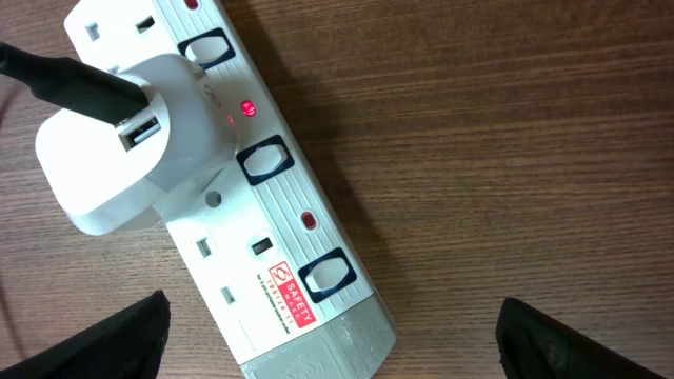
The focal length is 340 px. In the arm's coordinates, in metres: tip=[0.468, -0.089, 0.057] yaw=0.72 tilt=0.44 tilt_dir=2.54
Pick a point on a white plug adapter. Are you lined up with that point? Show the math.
White plug adapter: pixel (124, 168)
Where the gripper would land: (346, 275)
Gap right in the image ≈ -0.070 m
Gap up in the image ≈ 0.041 m
Image right, in the arm's axes = (cos(yaw), sin(yaw)) = (cos(0.72), sin(0.72)) = (0.752, 0.659)
Image up, in the arm's axes = (-sin(yaw), cos(yaw)) = (-0.659, 0.752)
Move = gap right × image right + gap up × image up = -0.070 × (0.752, 0.659) + 0.041 × (-0.659, 0.752) = (-0.080, -0.015) m
Goal = tip + move = (0.468, -0.089) + (-0.080, -0.015) = (0.388, -0.104) m
Length of the move = √((-0.080)² + (-0.015)²) = 0.081 m
Lined up (within 0.02 m)? 0.081 ≥ 0.02, so no
